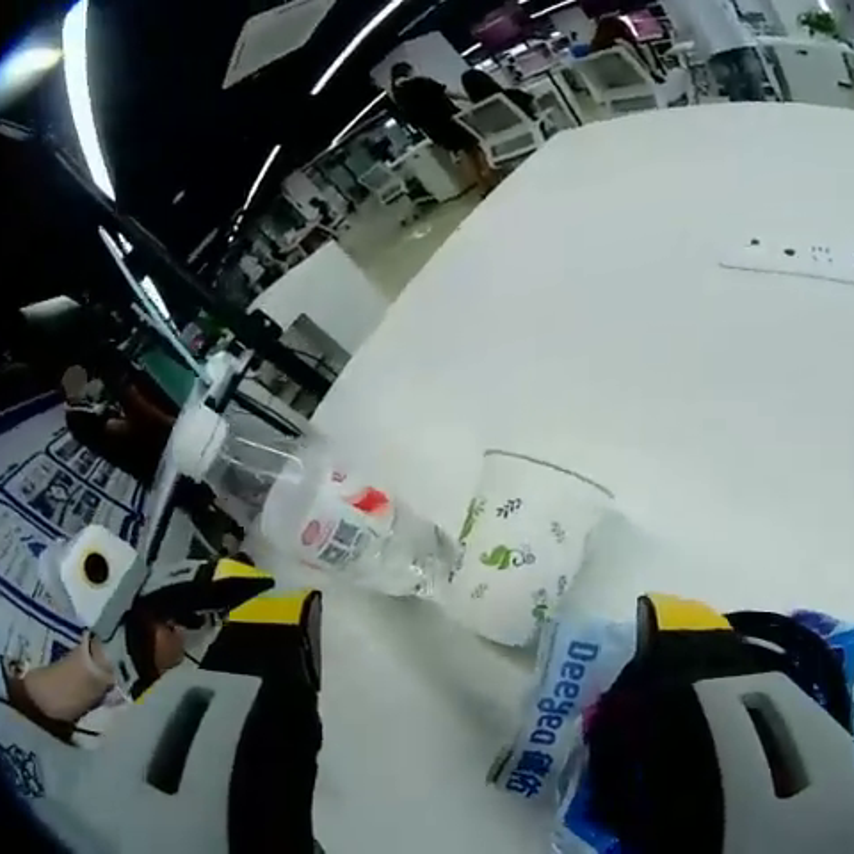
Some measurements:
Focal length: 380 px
### What does the paper cup measure across?
A: 10.3 cm
B: 5.6 cm
B: 5.6 cm

### Given the bottle and the power strip, return the one closer to the camera.
A: the bottle
B: the power strip
A: the bottle

### What's the as-the-crow-flies distance from the bottle seen at (317,511) to the paper cup seen at (534,511)?
A: 40.8 cm
B: 83.6 cm
C: 9.7 cm
D: 19.9 cm
C: 9.7 cm

### What is the depth value of the paper cup?
A: 7.6 cm
B: 61.3 cm
C: 15.2 cm
D: 30.5 cm
C: 15.2 cm

